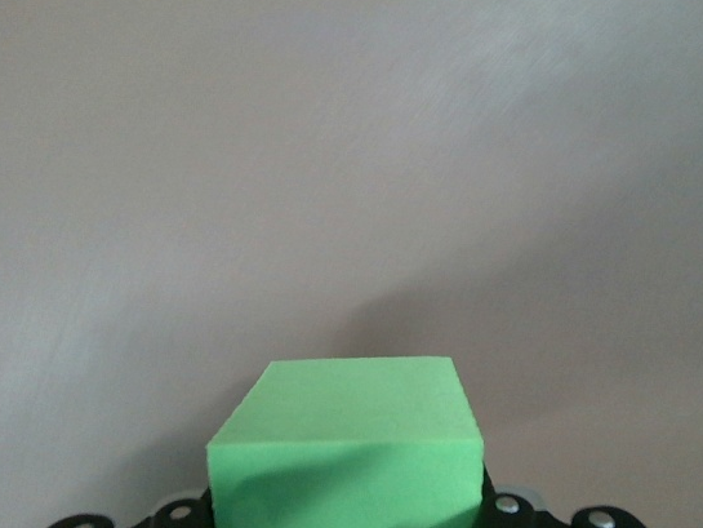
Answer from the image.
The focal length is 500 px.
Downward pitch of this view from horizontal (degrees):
84°
